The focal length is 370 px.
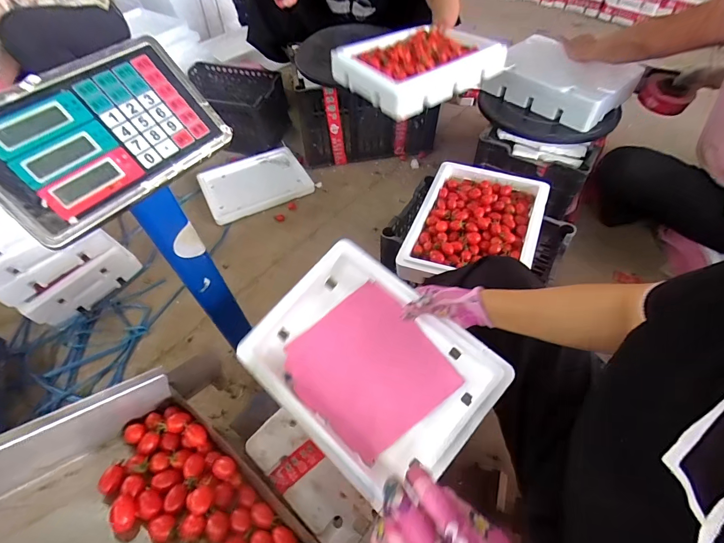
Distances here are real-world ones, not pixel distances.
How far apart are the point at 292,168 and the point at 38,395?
957 millimetres

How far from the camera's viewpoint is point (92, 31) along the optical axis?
115.7cm

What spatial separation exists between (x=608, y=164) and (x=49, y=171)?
1121 millimetres

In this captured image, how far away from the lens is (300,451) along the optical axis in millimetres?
603

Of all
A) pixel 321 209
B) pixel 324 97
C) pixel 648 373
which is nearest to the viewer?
pixel 648 373

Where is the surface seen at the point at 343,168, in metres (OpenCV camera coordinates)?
(-0.068, -0.369, 1.311)

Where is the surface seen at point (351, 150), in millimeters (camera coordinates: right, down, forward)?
(-36, -435, 1315)

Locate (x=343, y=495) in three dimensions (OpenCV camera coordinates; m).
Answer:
(-0.029, 0.347, 0.567)

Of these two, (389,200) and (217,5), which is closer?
(389,200)

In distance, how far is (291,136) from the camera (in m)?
1.426

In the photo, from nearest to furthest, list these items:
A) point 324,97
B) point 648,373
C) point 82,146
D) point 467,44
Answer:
point 82,146 < point 648,373 < point 467,44 < point 324,97

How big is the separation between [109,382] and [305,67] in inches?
40.38

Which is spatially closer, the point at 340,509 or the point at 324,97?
the point at 340,509

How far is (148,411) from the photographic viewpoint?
488 millimetres

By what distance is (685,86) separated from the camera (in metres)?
0.989

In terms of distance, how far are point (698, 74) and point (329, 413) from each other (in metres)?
1.273

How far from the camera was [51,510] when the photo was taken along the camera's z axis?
0.403 metres

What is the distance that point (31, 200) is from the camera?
0.362 meters

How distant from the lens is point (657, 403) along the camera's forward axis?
0.449 meters

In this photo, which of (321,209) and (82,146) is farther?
(321,209)

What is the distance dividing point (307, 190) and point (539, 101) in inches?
29.04

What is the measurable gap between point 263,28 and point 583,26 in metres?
1.667

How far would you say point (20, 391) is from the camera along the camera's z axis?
2.809 ft
